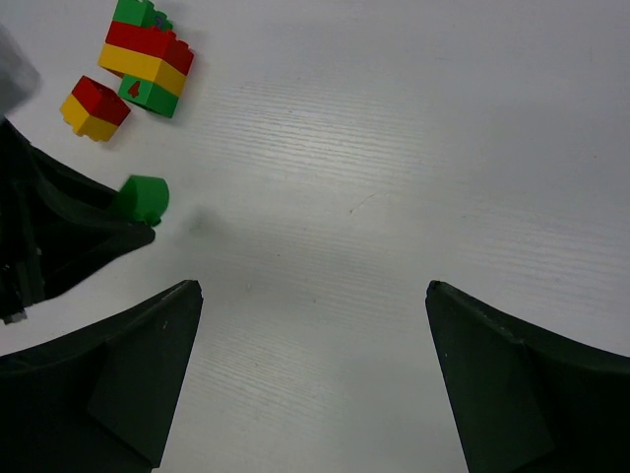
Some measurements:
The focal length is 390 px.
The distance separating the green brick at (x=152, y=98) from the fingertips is 9.2 inches.
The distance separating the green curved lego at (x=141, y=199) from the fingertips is 6.3 inches.
